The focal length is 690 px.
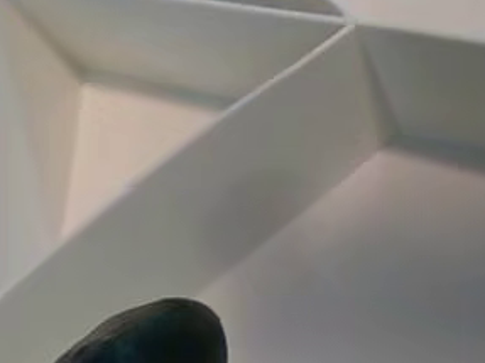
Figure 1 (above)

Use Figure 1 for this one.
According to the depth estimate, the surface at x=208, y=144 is 13.1 centimetres from the camera.
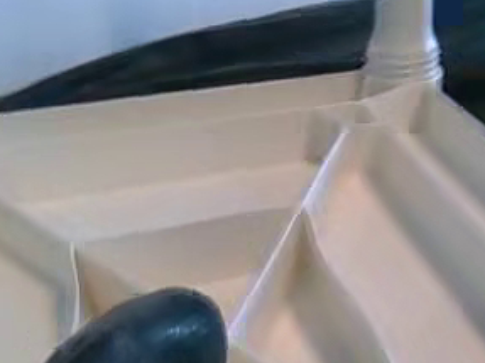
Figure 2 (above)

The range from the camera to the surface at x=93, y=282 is 27.8 centimetres.
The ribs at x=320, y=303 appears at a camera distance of 28.5 centimetres.
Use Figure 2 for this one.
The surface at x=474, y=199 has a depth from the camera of 34.6 centimetres.
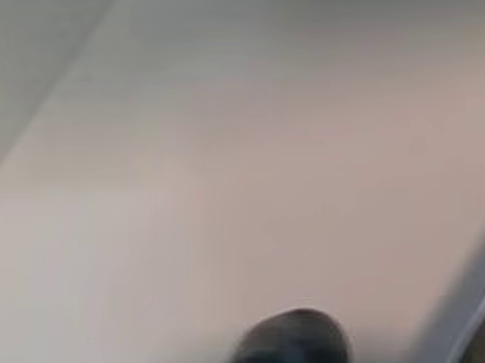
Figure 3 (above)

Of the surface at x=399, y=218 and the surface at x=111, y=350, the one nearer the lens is the surface at x=399, y=218.
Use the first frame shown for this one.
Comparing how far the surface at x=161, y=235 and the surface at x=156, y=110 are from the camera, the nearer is the surface at x=161, y=235.
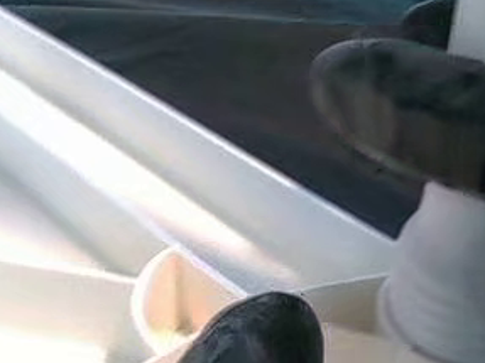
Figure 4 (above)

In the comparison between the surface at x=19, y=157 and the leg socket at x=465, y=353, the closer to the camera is the leg socket at x=465, y=353.
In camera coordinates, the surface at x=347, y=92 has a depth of 15.0 centimetres.
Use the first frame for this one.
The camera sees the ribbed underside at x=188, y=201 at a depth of 13.6 centimetres.
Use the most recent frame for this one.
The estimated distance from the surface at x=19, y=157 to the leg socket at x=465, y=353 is 19.5 centimetres.
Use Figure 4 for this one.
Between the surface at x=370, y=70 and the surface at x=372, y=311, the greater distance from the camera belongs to the surface at x=372, y=311.
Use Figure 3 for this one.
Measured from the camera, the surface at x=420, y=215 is 12.3 centimetres away.
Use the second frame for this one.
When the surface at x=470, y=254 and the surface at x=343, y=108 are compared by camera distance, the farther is the surface at x=343, y=108.
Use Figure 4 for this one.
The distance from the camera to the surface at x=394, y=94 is 14.0 centimetres.
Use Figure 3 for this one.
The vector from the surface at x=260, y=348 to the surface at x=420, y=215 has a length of 5.5 centimetres.
